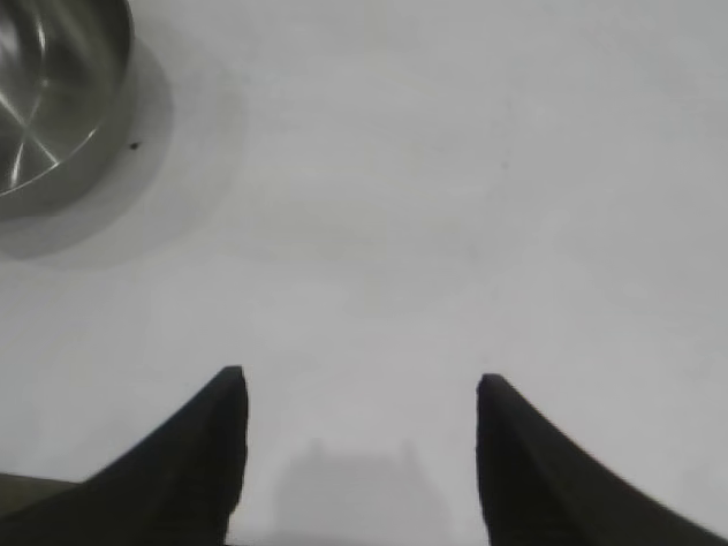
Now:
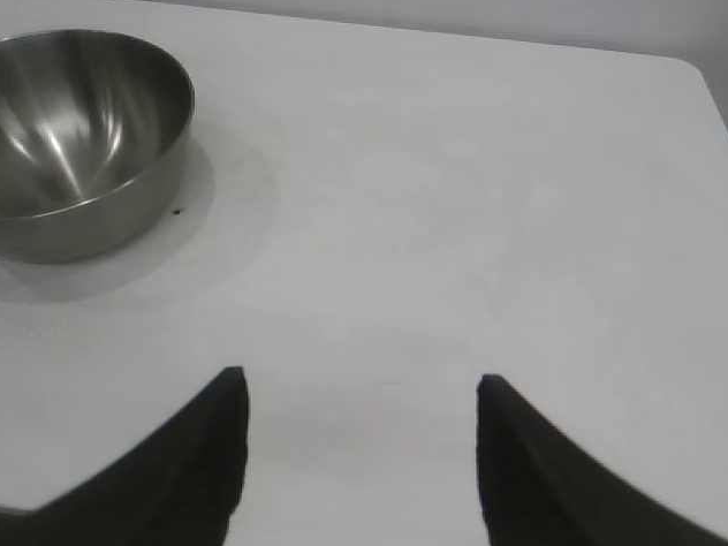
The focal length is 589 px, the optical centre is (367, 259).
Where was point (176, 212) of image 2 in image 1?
[133, 146]
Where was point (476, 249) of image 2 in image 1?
[456, 188]
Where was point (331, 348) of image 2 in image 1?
[304, 311]
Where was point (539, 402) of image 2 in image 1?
[506, 365]
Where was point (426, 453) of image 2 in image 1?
[395, 420]
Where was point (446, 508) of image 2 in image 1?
[411, 473]
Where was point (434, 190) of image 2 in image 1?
[416, 111]
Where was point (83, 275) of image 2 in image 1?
[43, 229]
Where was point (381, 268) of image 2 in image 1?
[356, 215]
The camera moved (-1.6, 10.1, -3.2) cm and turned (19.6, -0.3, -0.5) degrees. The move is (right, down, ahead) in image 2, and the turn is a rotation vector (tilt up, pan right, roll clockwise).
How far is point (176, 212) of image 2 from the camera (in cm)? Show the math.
Same point in image 1: (133, 146)
Lens distortion: small
Corrected for the turn = (133, 146) rotated by (-19.6, 0.3, 0.5) degrees = (138, 348)
Disparity in y = 348 - 212 = 136 px
Pixels from centre = 348 - 259 = 89 px
Depth = (focal length × move down - pixels from centre × move ahead) / disparity = (589 × 10.1 - 89 × (-3.2)) / 136 = (5948.9 - (-284.8)) / 136 = 6233.7 / 136 = 45.8 cm
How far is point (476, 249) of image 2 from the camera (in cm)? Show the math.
Same point in image 1: (456, 188)
Lens distortion: small
Corrected for the turn = (456, 188) rotated by (-19.6, 0.3, 0.5) degrees = (461, 393)
Disparity in y = 393 - 249 = 144 px
Pixels from centre = 393 - 259 = 134 px
Depth = (focal length × move down - pixels from centre × move ahead) / disparity = (589 × 10.1 - 134 × (-3.2)) / 144 = (5948.9 - (-428.8)) / 144 = 6377.7 / 144 = 44.3 cm
